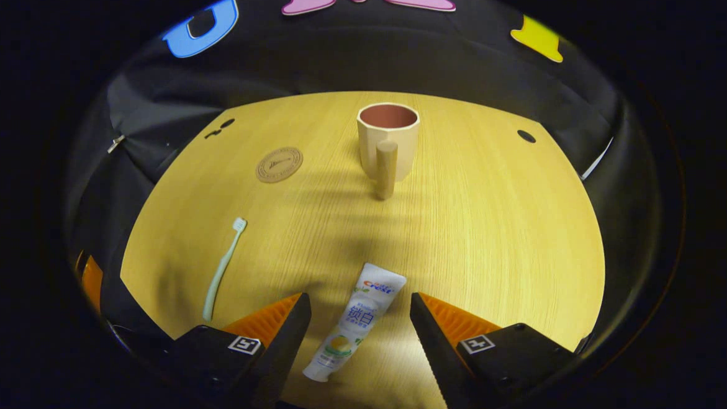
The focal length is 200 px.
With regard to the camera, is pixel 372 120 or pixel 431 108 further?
pixel 431 108

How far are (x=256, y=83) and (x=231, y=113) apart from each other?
0.17m

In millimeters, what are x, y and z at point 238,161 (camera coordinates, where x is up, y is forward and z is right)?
(102, 345, -256)

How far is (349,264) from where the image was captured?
21.4 cm

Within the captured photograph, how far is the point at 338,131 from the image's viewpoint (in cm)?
36.9

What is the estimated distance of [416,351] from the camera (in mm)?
148

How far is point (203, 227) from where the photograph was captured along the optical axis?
0.841 ft

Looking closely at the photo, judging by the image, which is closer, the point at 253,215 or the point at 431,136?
the point at 253,215

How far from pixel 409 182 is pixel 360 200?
0.252 feet

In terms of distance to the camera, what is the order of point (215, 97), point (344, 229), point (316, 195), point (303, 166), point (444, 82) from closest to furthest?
point (344, 229), point (316, 195), point (303, 166), point (444, 82), point (215, 97)

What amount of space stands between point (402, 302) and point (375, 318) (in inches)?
1.45

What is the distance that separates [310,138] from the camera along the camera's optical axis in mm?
362

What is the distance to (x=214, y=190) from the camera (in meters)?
0.30

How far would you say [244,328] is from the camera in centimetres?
7.8

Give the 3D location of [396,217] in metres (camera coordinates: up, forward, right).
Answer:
(-0.018, 0.246, 0.041)

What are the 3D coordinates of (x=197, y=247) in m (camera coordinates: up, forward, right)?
(-0.078, 0.233, -0.271)

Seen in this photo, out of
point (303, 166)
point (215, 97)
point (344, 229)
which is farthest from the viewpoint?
point (215, 97)

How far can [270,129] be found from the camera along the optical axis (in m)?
0.41

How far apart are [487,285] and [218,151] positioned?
0.60m

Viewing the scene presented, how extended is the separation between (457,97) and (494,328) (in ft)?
1.89

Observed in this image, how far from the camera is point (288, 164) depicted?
32.0 centimetres

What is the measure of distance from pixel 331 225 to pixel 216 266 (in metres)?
0.19

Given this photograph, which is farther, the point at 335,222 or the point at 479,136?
the point at 479,136
